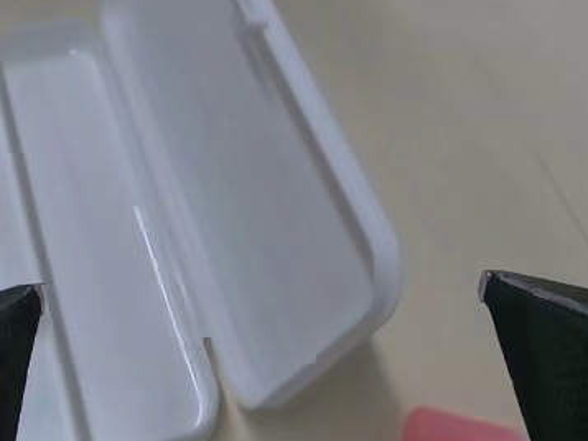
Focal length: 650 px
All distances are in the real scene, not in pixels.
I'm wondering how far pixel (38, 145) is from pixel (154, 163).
About 5 centimeters, straight-line.
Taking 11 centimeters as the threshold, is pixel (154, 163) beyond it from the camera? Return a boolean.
true
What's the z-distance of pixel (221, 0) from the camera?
That's 20 centimeters.
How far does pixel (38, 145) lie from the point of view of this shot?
Around 26 centimeters.
